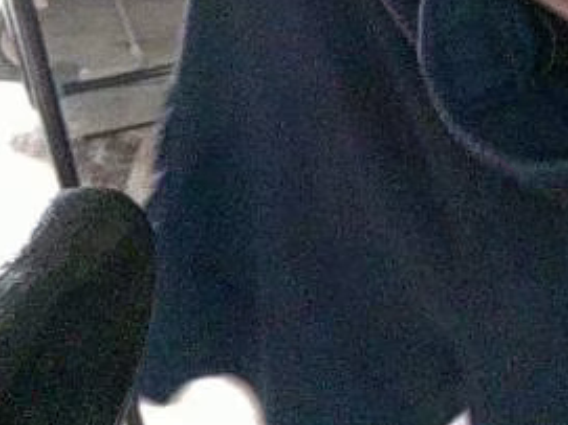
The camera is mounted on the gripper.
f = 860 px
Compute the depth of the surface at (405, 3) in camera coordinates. Approximately 233 mm.
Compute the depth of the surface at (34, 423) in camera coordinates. Approximately 72 mm.
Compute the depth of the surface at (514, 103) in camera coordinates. Approximately 218 mm.
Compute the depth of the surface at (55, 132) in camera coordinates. Approximately 720 mm.
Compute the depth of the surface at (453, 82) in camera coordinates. Approximately 217 mm.
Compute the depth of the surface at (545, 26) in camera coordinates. Approximately 214 mm.
